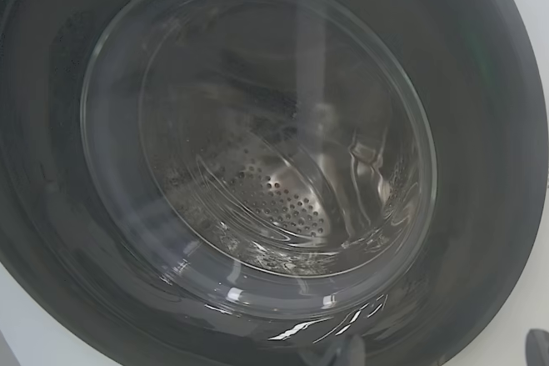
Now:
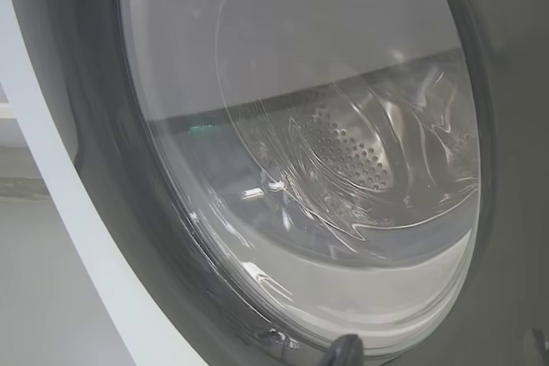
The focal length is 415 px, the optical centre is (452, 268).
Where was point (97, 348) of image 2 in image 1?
out of view
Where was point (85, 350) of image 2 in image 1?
out of view
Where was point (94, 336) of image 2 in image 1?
out of view
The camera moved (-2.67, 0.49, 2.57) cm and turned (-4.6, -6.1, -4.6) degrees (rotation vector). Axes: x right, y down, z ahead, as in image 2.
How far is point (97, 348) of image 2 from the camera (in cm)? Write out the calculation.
Same point in image 1: out of view, so can't triangulate
Estimated depth ~ 70.2 cm
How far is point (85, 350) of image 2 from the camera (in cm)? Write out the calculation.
Same point in image 1: out of view, so can't triangulate
Estimated depth ~ 69.3 cm
